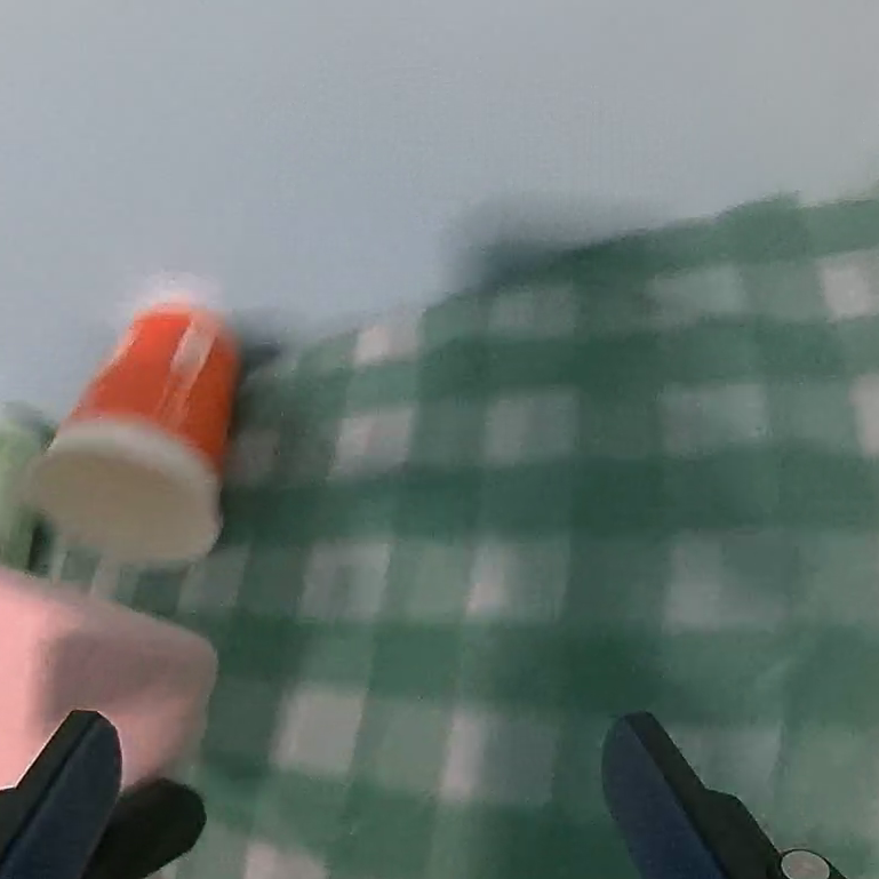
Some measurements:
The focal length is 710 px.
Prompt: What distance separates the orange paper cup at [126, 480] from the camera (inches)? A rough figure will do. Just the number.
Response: 11

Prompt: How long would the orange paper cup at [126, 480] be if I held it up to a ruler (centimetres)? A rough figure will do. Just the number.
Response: 12

